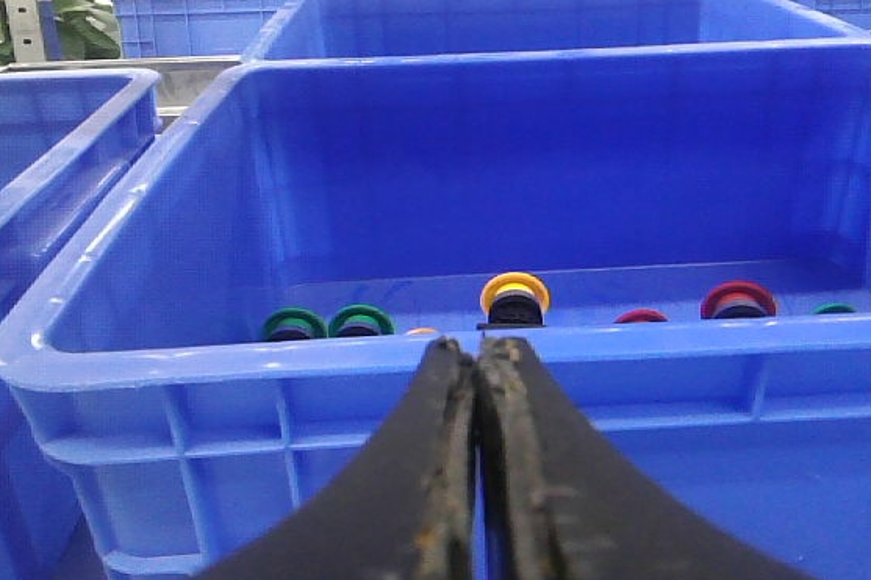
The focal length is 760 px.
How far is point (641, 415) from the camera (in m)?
0.221
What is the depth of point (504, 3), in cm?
79.3
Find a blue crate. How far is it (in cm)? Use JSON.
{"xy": [432, 19], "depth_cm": 79.5}
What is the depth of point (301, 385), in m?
0.209
